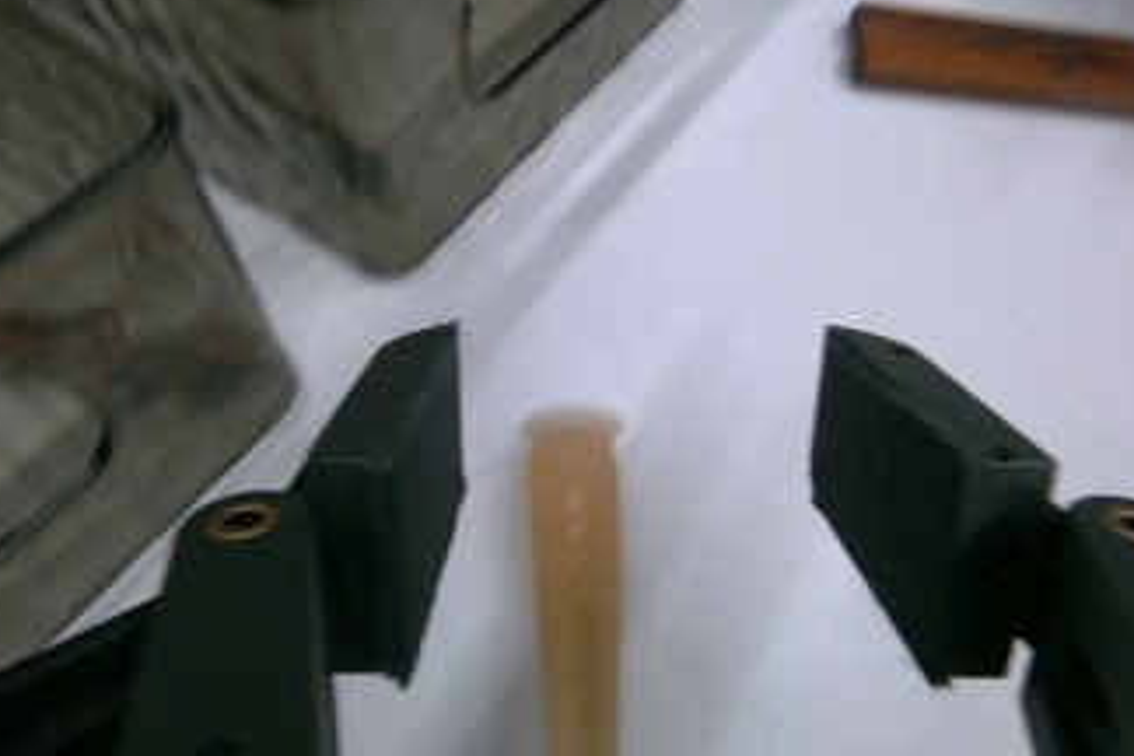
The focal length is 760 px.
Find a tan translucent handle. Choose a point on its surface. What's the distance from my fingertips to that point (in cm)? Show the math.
Where the fingertips would meet: at (639, 386), depth ≈ 11.4 cm
Tan translucent handle: at (572, 435), depth ≈ 15.2 cm
Ahead = object depth − fingertip depth = 15.2 − 11.4 = 3.8 cm
Right of the fingertips ≈ -1.0 cm
Down from the fingertips ≈ 1.2 cm
Total distance = √(ahead² + right² + down²) = √(3.8² + (-1.0)² + 1.2²) = 4.1 cm
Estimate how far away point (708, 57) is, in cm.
23.5
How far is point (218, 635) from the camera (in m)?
0.05
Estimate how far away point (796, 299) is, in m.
0.19
